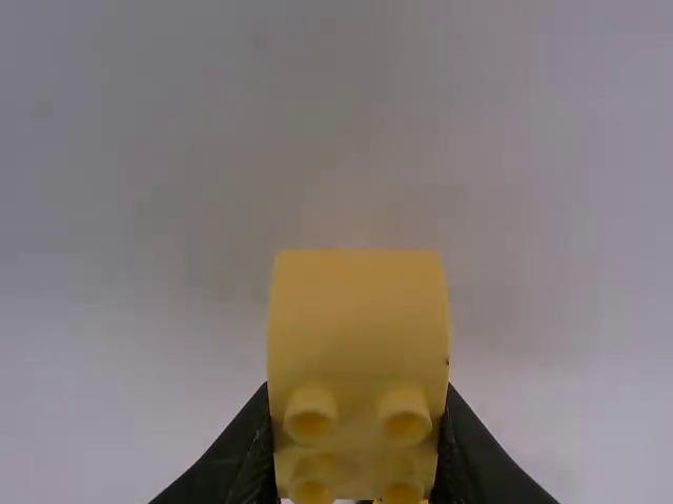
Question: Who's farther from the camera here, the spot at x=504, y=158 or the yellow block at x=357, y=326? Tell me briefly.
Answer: The spot at x=504, y=158 is farther.

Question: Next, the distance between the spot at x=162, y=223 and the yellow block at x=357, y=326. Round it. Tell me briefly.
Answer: Approximately 0.06 m.

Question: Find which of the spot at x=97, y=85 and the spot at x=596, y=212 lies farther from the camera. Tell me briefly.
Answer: The spot at x=596, y=212, it's more distant.

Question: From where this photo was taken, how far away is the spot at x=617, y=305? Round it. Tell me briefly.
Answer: Somewhere near 0.13 m.

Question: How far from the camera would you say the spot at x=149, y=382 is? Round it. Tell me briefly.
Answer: The depth is 0.12 m.

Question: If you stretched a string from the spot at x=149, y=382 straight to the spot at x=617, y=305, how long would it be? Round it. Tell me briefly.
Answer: Around 0.15 m.

